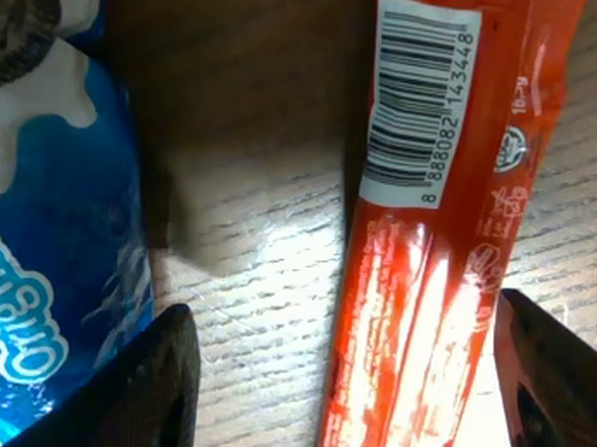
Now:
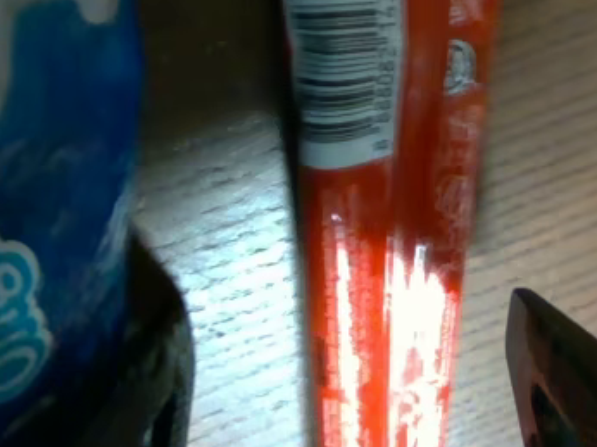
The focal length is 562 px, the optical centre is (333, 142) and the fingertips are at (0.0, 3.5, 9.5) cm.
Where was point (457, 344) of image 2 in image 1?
[464, 404]
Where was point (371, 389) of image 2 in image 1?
[375, 416]
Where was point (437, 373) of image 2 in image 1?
[440, 426]
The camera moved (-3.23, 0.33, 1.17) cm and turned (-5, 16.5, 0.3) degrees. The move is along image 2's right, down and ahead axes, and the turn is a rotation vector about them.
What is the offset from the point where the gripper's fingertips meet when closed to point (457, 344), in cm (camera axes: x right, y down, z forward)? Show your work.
Same point in image 1: (464, 404)
Lens distortion: small
Corrected for the turn = (464, 404) rotated by (5, -16.5, -0.3) degrees = (299, 341)
Disparity in x = 299 - 457 = -158 px
Pixels from centre = 299 - 333 = -34 px
Depth = (focal length · move right - pixels from centre · move ahead) / disparity = (562 · (-3.23) - (-34) · 1.17) / (-158) = (-1815.26 - (-39.78)) / (-158) = -1775.48 / (-158) = 11.2 cm
Right of the camera = (x - centre x) · depth / focal length = (457 - 333) · 11.2 / 562 = 2.5 cm
Down from the camera = (y - centre y) · depth / focal length = (344 - 142) · 11.2 / 562 = 4.0 cm
From the fingertips = (right, down, depth) - fingertips = (2.5, 4.0, 11.2) - (0.0, 3.5, 9.5) = (2.5, 0.5, 1.7) cm
Would the fingertips close on that exact spot? maybe
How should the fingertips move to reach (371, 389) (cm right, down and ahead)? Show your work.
Same point in image 1: (375, 416)
Lens distortion: small
Corrected for the turn = (375, 416) rotated by (5, -16.5, -0.3) degrees = (214, 362)
Disparity in x = 214 - 371 = -157 px
Pixels from centre = 214 - 333 = -119 px
Depth = (focal length · move right - pixels from centre · move ahead) / disparity = (562 · (-3.23) - (-119) · 1.17) / (-157) = (-1815.26 - (-139.23)) / (-157) = -1676.03 / (-157) = 10.7 cm
Right of the camera = (x - centre x) · depth / focal length = (371 - 333) · 10.7 / 562 = 0.7 cm
Down from the camera = (y - centre y) · depth / focal length = (389 - 142) · 10.7 / 562 = 4.7 cm
From the fingertips = (right, down, depth) - fingertips = (0.7, 4.7, 10.7) - (0.0, 3.5, 9.5) = (0.7, 1.2, 1.2) cm
Would the fingertips close on that exact spot? maybe
